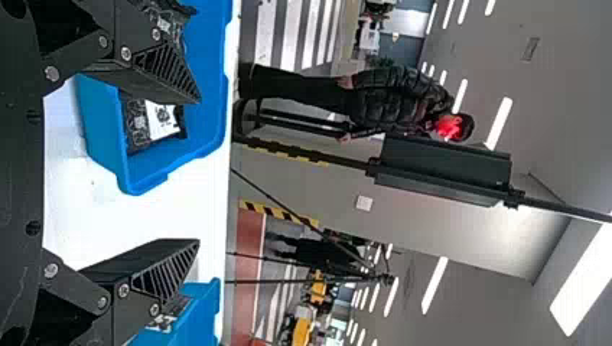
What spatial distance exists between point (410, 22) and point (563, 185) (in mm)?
5947

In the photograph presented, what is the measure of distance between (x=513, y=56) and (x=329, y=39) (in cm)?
285.3

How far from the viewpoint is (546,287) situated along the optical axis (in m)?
2.479

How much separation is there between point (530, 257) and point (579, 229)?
41.8 cm

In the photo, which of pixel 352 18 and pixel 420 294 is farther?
pixel 352 18

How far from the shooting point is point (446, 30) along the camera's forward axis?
6.931 meters

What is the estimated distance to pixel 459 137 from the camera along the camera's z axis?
90.61 inches

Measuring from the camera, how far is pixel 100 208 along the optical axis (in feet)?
1.348

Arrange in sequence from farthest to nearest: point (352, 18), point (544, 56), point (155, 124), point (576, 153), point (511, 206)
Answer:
point (352, 18) > point (544, 56) > point (576, 153) > point (511, 206) > point (155, 124)

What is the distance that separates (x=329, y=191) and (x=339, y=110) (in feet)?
2.455

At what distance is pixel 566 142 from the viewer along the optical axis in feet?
8.885

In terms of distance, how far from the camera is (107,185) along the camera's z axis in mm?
414

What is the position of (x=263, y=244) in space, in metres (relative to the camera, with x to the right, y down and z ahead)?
(-0.583, 0.988, 4.247)

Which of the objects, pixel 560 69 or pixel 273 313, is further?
pixel 273 313

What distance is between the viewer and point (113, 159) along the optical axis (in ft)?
1.106

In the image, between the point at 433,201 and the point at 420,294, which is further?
the point at 420,294

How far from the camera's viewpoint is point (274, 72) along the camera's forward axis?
252.8 centimetres

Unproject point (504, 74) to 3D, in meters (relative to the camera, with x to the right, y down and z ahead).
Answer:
(2.770, -1.369, 4.332)

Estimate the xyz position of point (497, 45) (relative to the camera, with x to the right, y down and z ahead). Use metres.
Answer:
(2.984, -1.983, 4.840)

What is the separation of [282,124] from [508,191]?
173.5cm

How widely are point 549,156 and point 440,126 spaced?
1.433 m

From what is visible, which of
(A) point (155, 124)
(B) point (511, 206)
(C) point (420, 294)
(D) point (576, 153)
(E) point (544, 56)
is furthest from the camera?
(C) point (420, 294)

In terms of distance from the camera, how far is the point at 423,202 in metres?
2.613
